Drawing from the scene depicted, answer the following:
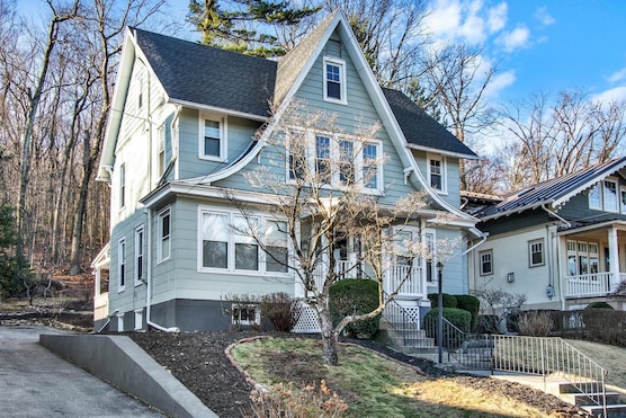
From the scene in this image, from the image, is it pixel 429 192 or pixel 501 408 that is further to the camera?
pixel 429 192

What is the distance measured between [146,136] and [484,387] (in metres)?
12.5

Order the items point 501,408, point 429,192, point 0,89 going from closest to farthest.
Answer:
1. point 501,408
2. point 429,192
3. point 0,89

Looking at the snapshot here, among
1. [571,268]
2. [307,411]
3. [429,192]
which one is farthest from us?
[571,268]

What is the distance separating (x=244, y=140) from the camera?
18.9m

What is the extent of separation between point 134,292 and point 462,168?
25688 millimetres

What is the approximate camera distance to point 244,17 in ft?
117

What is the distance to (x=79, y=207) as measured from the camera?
3569cm

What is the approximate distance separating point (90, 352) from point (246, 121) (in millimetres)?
8139

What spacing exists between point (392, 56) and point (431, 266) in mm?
20075

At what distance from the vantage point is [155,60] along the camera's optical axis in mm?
19361

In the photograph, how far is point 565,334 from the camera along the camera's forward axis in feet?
69.6

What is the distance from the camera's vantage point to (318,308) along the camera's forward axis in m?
12.9

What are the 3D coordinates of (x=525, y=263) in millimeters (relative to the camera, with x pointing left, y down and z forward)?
(-8341, 2124, 27676)

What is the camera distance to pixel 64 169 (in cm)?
3898

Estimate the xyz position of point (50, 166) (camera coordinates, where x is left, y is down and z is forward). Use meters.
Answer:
(15.83, -2.58, 42.01)

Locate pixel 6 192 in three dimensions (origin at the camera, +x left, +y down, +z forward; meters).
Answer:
(15.63, -0.86, 35.52)

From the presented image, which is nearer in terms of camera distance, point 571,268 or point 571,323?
point 571,323

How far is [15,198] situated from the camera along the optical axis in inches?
1619

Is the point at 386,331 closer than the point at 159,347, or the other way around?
the point at 159,347

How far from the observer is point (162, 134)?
19460mm

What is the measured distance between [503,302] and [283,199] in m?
14.2

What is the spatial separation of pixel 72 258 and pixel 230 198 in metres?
22.8
